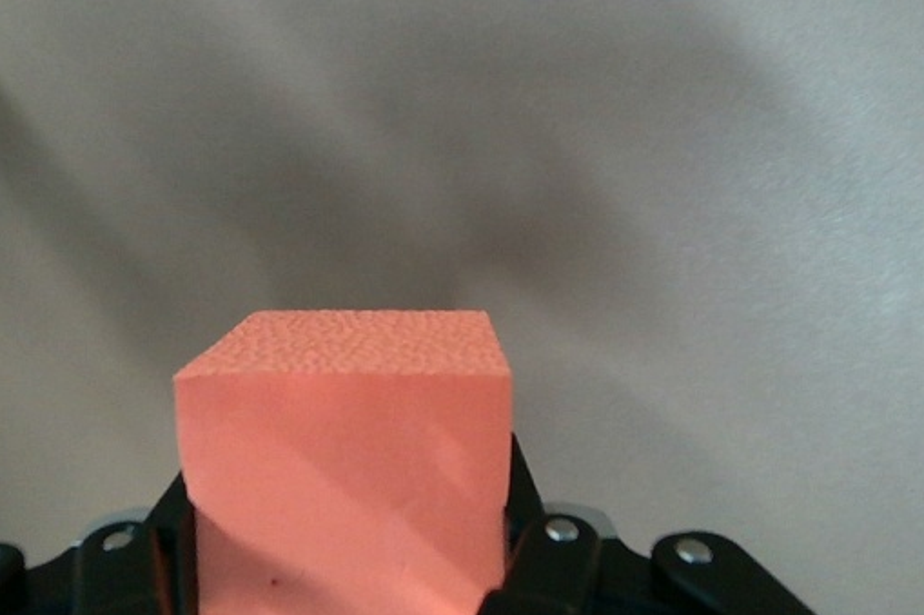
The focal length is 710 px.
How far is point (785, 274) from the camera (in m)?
0.202
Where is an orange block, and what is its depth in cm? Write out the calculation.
Pixel: (344, 441)
Opposite edges: (184, 473), (507, 473)
Size in pixels = 507 - 184 = 323 px
Physical size: about 5.6 cm
Depth = focal length * physical size / size in pixels = 710 * 5.6 / 323 = 12.3 cm
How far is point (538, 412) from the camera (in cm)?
23.3
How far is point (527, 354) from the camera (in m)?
0.232
